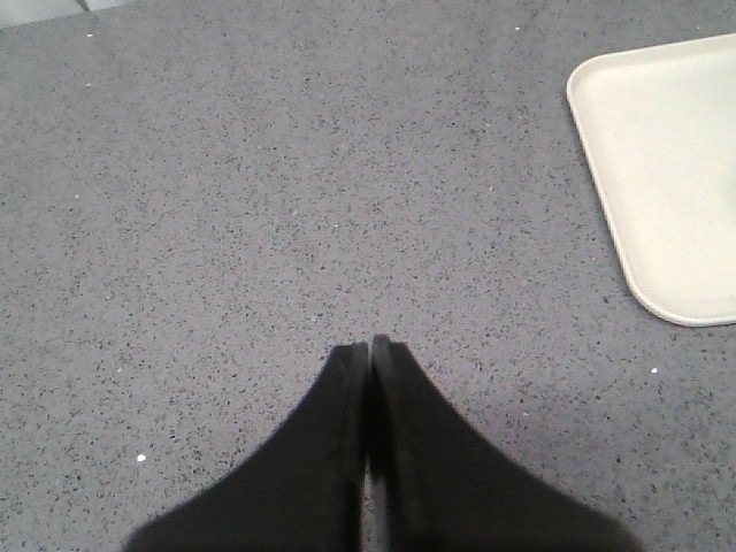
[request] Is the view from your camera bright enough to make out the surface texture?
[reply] Yes, the lighting is bright enough to see the speckles on the surface clearly.
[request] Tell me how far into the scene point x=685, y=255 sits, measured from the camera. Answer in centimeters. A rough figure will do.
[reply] 35
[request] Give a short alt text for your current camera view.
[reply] Gripper above speckled grey countertop beside cream tray
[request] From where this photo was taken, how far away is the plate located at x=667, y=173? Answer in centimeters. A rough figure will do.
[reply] 38
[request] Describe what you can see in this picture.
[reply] A dark gripper points over a grey speckled surface, with a cream-coloured tray with rounded corners partly in view at the right edge.
